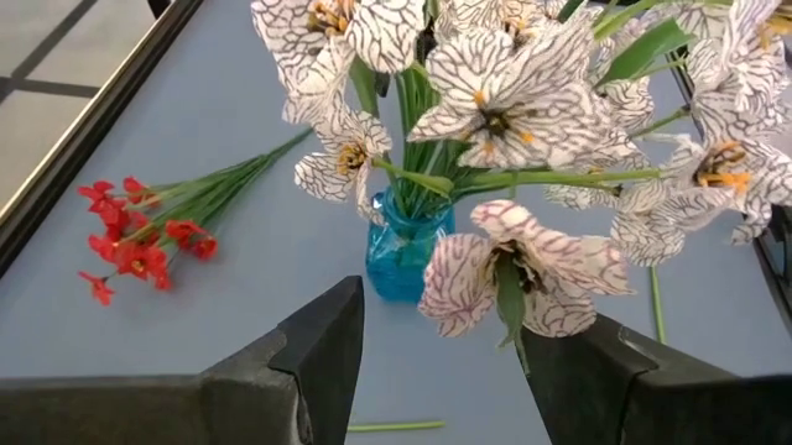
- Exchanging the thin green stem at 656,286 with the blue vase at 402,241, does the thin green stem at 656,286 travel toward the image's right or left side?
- left
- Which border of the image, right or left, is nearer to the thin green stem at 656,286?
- right
